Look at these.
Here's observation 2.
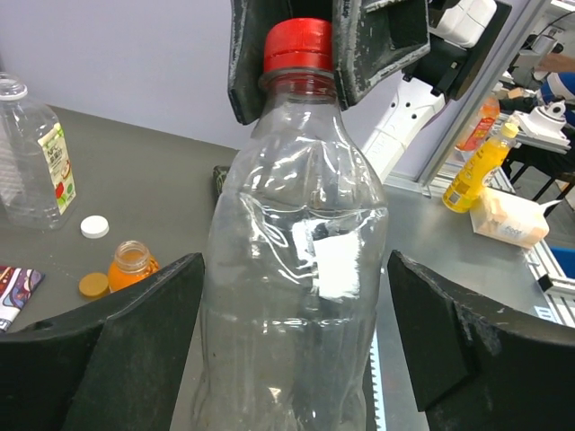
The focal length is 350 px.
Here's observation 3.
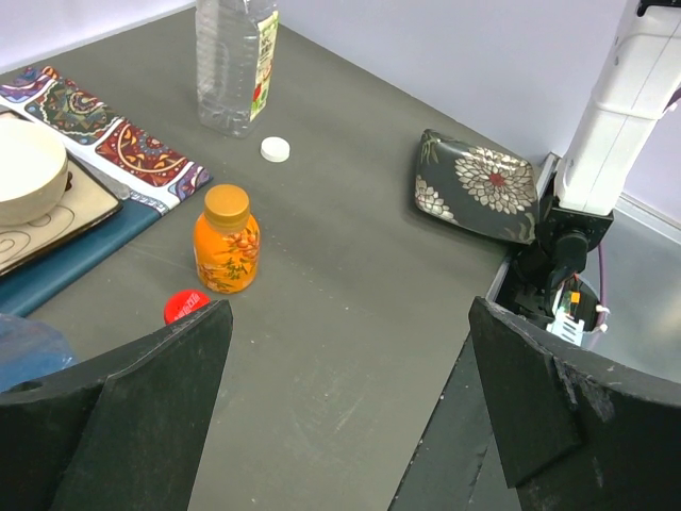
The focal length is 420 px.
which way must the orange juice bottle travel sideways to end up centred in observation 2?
Left

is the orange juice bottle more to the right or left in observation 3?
Left

